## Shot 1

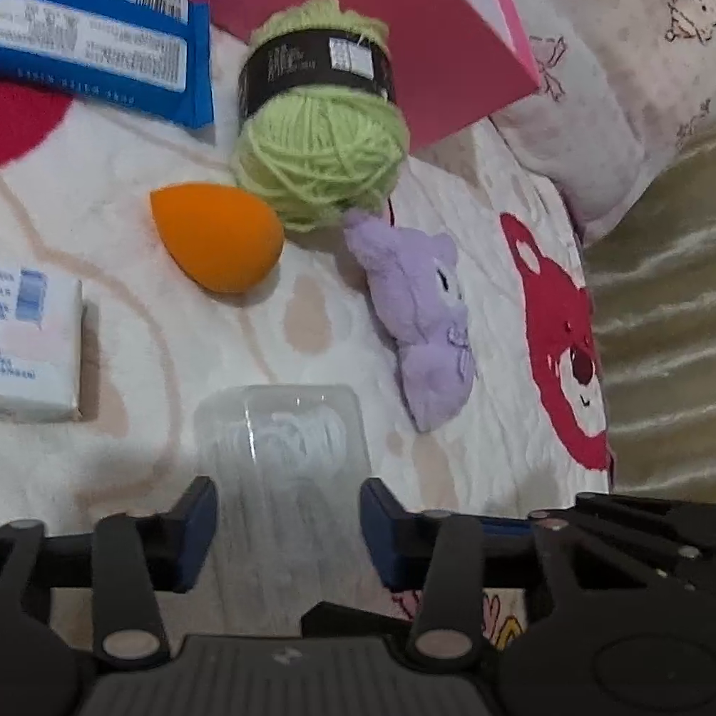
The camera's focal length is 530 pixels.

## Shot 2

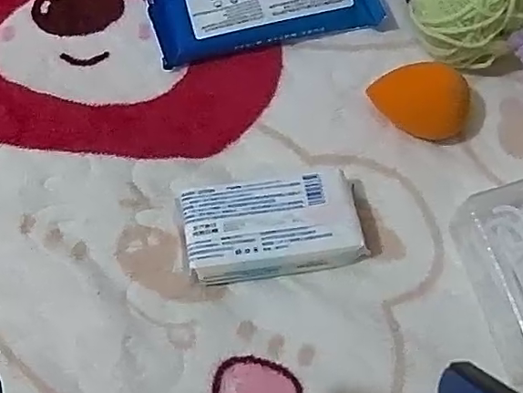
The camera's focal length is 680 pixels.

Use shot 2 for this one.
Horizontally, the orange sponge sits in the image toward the right.
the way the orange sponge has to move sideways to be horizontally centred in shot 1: right.
